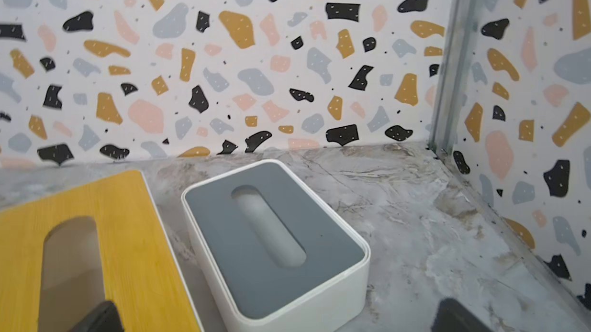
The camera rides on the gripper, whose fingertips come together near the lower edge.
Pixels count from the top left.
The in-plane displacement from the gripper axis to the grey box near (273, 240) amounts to 0.7 cm left and 12.4 cm down.
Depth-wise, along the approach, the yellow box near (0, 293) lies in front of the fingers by 7.7 cm.
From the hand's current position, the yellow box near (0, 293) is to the left.
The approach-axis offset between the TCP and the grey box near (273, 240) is 15.8 cm.
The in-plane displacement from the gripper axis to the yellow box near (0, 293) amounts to 17.9 cm left and 9.0 cm down.
